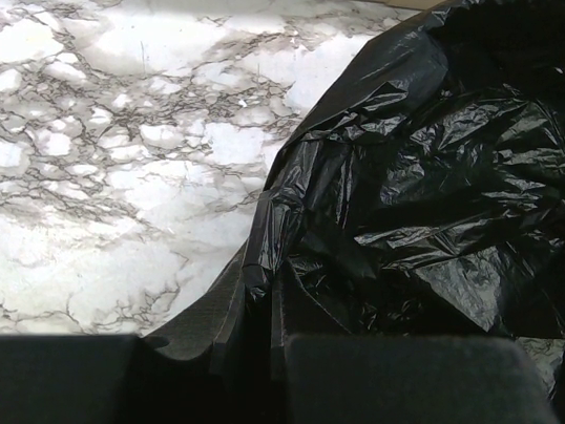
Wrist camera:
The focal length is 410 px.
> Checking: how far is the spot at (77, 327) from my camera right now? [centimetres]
35.3
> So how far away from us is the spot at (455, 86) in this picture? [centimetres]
16.5
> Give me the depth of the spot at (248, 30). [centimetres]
41.2
